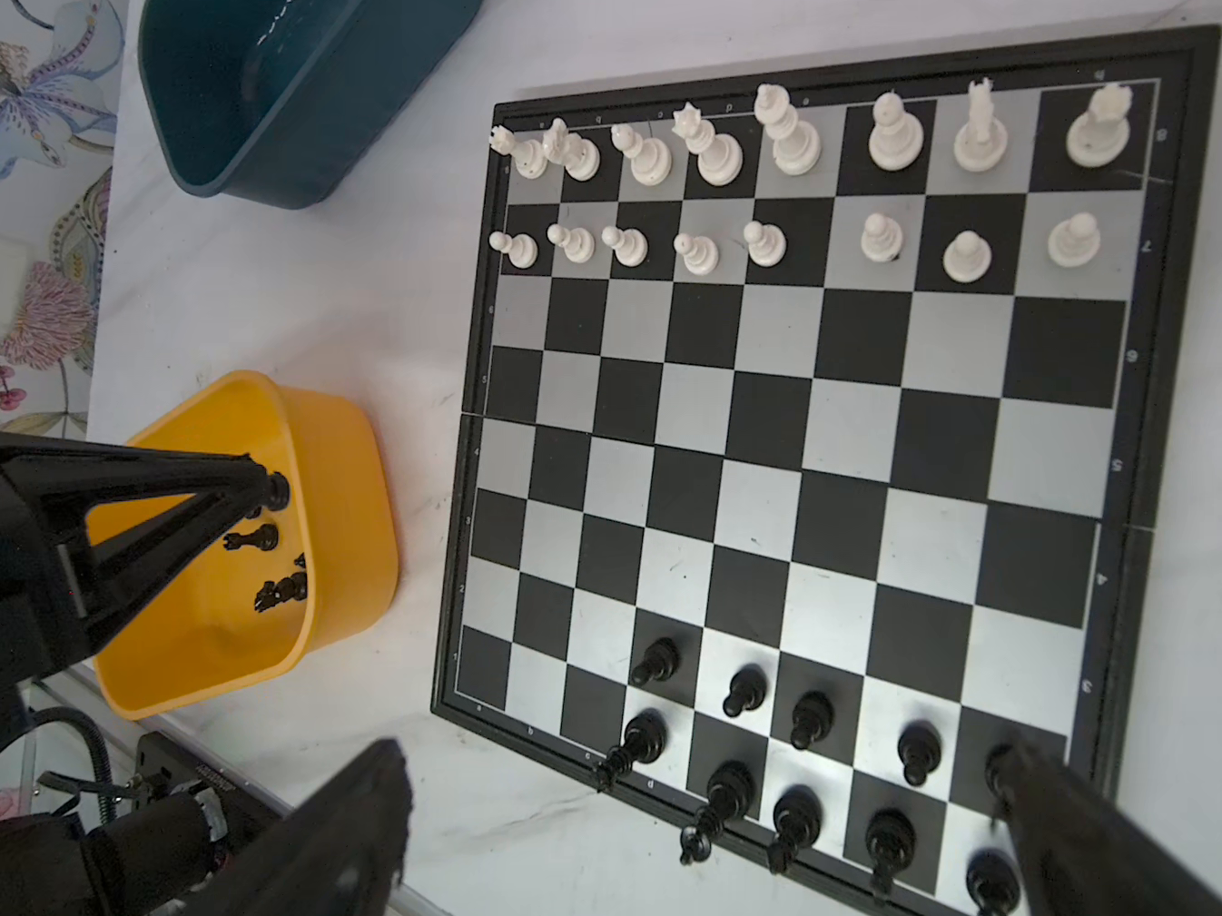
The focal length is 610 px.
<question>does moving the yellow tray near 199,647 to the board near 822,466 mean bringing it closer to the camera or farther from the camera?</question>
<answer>closer</answer>
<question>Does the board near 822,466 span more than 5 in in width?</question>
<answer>yes</answer>
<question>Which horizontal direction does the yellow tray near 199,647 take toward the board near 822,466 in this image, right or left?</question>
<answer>right</answer>
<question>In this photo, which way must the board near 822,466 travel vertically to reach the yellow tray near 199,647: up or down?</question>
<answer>down</answer>
